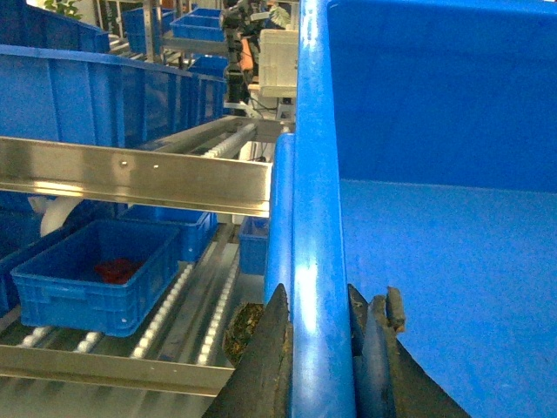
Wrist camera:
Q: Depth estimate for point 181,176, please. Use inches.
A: Around 22.9 in.
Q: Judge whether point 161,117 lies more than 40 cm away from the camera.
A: Yes.
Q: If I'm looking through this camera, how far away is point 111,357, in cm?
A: Around 80.4 cm.
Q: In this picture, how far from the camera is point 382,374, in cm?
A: Around 6.8 cm.
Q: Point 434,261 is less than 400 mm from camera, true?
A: Yes.
